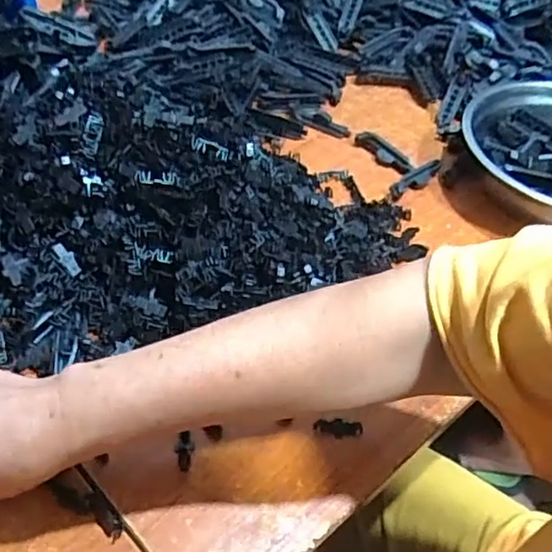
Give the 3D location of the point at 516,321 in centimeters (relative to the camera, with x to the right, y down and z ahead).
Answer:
(11.1, 2.3, 28.4)

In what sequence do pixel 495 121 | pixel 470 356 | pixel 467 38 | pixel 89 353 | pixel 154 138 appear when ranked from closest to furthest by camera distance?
pixel 470 356
pixel 89 353
pixel 154 138
pixel 495 121
pixel 467 38

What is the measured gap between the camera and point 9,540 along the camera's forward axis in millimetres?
352

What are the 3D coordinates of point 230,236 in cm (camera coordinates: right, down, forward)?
(-3.7, -2.8, 46.6)

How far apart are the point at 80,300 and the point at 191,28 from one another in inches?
16.29

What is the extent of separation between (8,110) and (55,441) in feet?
0.99

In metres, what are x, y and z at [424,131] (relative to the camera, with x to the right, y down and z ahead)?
(0.166, -0.159, 0.715)

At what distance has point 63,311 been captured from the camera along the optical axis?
1.453 feet

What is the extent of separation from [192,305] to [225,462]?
11.6 cm

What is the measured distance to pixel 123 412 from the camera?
0.32 m

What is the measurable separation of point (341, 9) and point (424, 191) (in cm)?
32.3

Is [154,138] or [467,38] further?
[467,38]

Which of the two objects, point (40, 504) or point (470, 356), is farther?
point (40, 504)

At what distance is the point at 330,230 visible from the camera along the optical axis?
1.778 feet

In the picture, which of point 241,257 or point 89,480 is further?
point 241,257

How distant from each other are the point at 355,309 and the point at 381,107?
0.48 meters

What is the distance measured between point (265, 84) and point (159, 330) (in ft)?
1.26

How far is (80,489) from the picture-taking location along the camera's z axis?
37.6 cm

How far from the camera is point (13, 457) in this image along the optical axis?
0.31m

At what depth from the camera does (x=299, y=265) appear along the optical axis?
0.47 meters

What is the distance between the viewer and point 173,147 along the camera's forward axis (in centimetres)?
48.7

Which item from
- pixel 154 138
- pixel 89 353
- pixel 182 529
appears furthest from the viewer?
pixel 154 138

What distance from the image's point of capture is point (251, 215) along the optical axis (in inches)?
19.15
